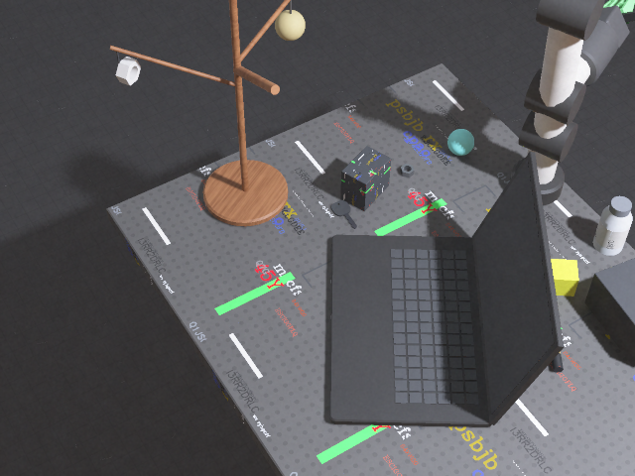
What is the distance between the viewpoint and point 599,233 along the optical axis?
160.6cm

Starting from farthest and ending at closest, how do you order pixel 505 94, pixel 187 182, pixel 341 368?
pixel 505 94
pixel 187 182
pixel 341 368

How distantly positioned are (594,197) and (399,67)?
2.286ft

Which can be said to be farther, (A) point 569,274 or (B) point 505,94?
(B) point 505,94

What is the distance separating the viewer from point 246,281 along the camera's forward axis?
1.589 meters

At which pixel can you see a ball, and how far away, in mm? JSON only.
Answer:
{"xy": [460, 142], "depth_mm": 1721}

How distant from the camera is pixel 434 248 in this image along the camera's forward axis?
1.615 metres

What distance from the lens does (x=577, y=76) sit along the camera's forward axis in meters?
1.550

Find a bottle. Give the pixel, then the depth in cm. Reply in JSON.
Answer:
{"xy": [613, 226], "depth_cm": 157.5}

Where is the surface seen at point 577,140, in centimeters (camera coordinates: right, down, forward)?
(71.1, -26.7, 295.9)

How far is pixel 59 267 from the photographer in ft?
8.759

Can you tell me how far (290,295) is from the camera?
1573 millimetres

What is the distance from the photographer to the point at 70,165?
9.475ft

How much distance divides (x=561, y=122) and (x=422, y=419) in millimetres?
472

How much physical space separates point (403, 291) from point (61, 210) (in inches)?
57.43

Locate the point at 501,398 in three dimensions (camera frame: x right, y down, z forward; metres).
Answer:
(0.239, 0.208, 1.406)

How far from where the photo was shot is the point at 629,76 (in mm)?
3123

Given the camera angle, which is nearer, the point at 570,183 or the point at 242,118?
the point at 242,118

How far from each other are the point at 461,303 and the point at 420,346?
9.7cm
